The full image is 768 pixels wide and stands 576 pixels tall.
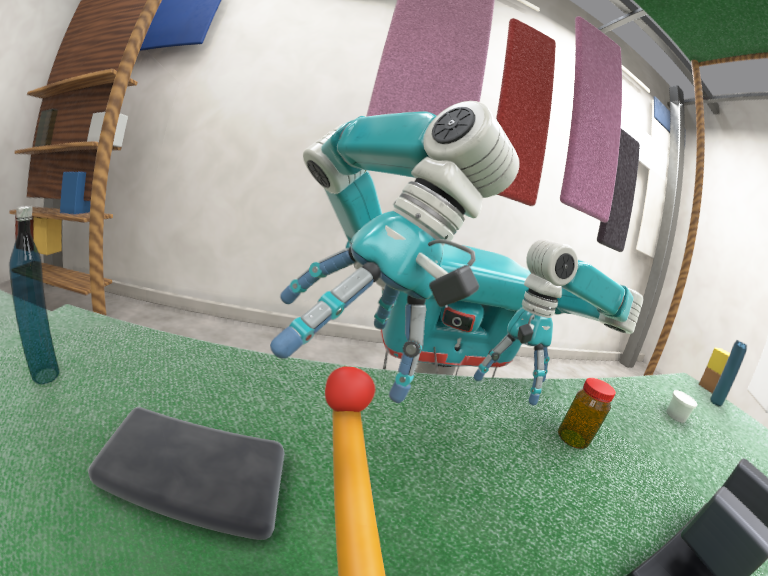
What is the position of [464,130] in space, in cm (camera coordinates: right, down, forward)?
(6.2, -12.1, 20.5)

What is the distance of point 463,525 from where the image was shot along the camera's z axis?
0.269 m

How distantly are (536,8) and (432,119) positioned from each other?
344.6 centimetres

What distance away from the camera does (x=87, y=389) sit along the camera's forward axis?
28.6 cm

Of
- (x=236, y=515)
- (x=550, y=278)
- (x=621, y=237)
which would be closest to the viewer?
(x=236, y=515)

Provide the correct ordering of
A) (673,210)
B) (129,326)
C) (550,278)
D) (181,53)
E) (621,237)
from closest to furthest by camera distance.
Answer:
(550,278) < (129,326) < (621,237) < (181,53) < (673,210)

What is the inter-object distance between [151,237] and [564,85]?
4.278 metres

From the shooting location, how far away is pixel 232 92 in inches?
75.45

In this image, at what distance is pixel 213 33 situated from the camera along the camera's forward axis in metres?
1.695

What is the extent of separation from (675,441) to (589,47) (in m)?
1.686

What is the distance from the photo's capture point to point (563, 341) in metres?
3.055

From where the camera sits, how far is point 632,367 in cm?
297.6

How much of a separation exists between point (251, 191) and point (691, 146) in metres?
5.822

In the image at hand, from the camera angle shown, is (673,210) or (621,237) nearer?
(621,237)

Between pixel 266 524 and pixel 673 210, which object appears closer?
pixel 266 524

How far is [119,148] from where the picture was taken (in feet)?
4.404

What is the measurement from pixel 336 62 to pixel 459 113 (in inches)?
98.09

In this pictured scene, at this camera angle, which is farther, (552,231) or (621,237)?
(552,231)

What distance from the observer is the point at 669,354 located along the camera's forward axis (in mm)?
2839

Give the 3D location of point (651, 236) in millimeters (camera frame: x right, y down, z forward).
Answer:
(3374, -650, 2727)

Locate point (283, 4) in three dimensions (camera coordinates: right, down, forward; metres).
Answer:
(-0.883, -2.491, 1.721)

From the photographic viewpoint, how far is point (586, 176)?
3.617 feet

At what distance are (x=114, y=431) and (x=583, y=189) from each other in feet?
5.426
